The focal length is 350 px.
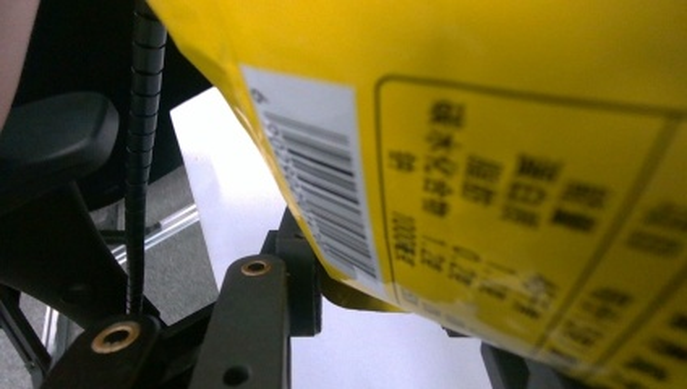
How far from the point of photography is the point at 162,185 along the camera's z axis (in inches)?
52.67

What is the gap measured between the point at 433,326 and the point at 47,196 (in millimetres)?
243

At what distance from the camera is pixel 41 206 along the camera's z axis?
0.726 ft

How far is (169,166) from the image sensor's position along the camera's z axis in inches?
45.19

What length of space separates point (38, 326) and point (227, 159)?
123.7 cm

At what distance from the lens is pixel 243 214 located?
0.818ft

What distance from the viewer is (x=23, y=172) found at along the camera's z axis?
0.191 m

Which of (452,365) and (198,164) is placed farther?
(198,164)

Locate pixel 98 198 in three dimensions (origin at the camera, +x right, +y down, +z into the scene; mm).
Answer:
(-807, 15, 1152)

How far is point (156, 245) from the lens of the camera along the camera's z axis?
1155mm

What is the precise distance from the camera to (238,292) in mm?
70

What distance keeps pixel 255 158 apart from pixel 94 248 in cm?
13.8

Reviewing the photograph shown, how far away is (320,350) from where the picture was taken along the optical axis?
17.6 cm

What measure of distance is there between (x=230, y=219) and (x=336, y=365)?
0.420 feet

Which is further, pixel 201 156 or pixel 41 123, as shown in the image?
pixel 201 156

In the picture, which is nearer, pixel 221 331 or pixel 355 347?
pixel 221 331

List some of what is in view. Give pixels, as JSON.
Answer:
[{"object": "pouch", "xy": [504, 122]}]

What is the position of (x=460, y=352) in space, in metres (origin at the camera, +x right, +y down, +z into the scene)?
(0.053, 0.072, 0.158)
